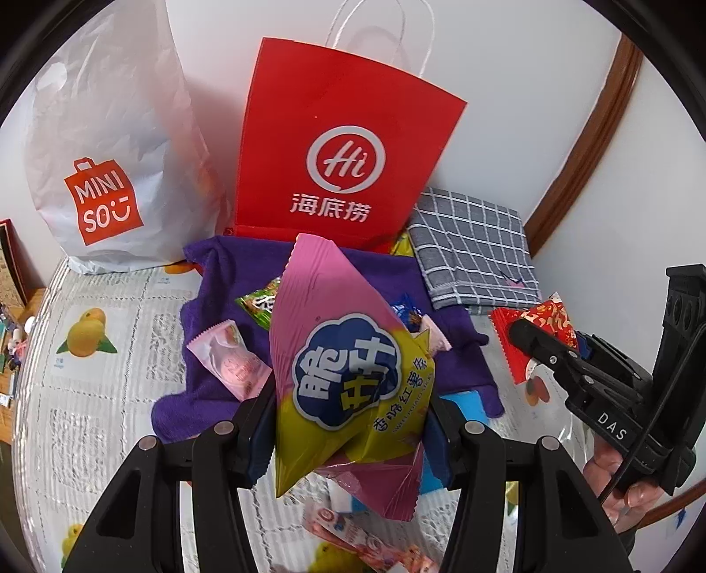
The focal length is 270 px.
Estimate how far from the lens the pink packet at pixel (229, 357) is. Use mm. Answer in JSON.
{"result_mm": 215}
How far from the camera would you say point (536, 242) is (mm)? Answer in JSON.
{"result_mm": 593}
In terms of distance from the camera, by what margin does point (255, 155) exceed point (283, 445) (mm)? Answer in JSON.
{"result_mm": 151}
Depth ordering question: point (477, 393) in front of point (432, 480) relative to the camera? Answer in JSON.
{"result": false}
